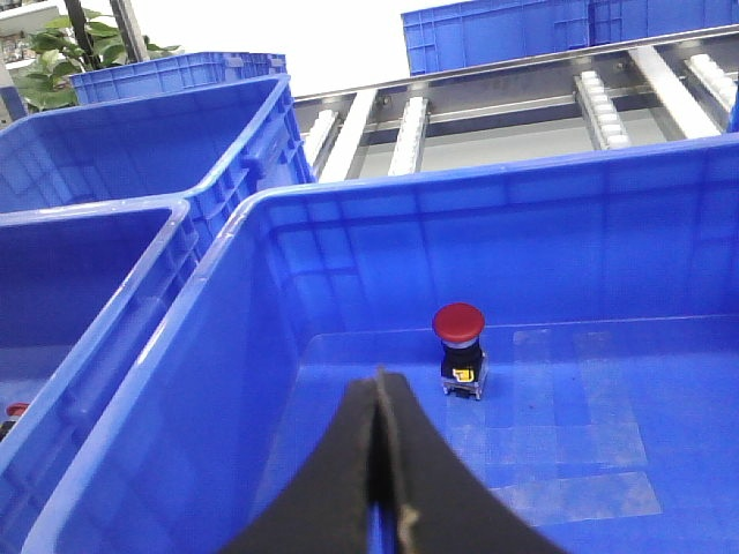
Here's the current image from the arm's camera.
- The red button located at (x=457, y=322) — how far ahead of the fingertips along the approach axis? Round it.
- I'd say 29 centimeters.
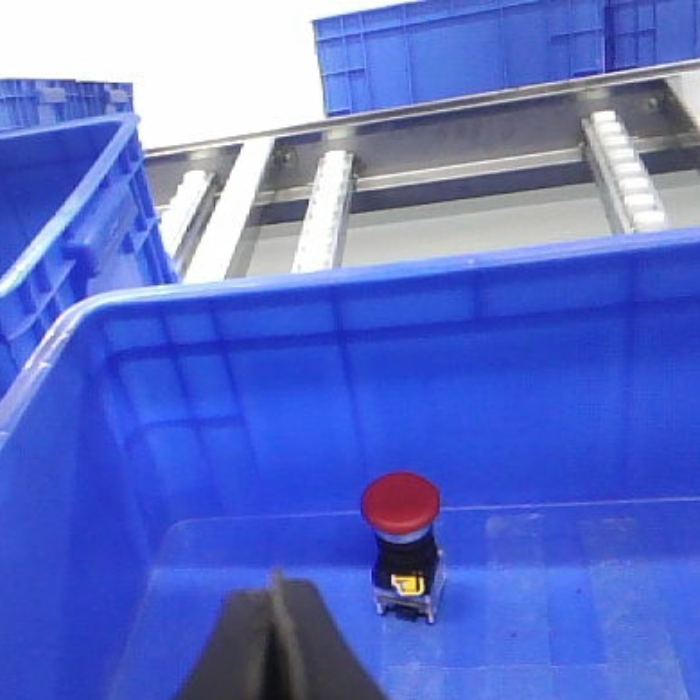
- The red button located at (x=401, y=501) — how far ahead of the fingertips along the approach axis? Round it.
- I'd say 29 centimeters.
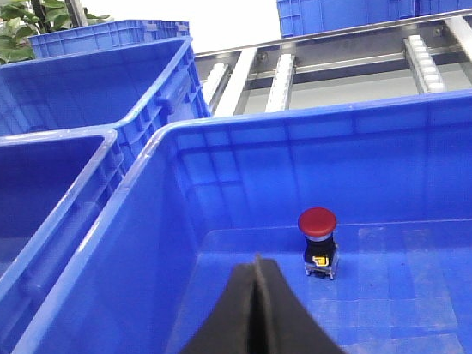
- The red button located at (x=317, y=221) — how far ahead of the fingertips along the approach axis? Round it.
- I'd say 29 centimeters.
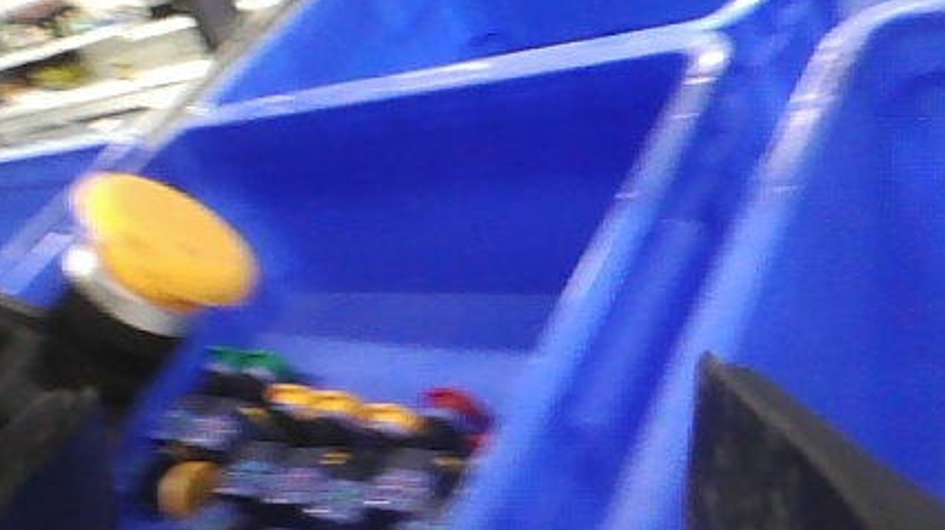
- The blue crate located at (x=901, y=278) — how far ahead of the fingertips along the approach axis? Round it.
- I'd say 30 centimeters.
